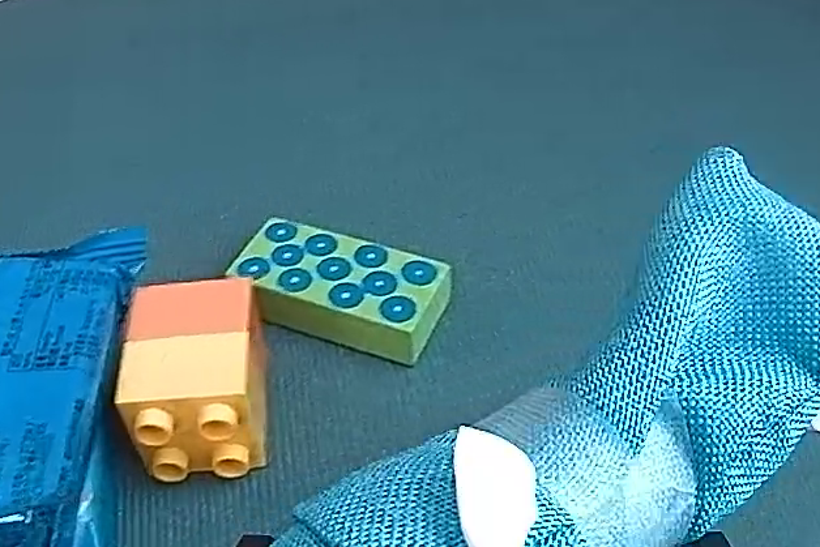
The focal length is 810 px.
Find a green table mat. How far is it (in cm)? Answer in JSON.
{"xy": [354, 102], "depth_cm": 31.3}
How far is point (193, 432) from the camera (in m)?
0.181
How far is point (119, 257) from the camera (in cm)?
19.0
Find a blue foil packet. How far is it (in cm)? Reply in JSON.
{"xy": [15, 441], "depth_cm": 14.5}
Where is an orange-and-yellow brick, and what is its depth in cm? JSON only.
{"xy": [197, 383], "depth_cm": 17.6}
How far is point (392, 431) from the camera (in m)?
0.208
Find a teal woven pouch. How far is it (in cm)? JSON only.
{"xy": [589, 454], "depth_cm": 10.1}
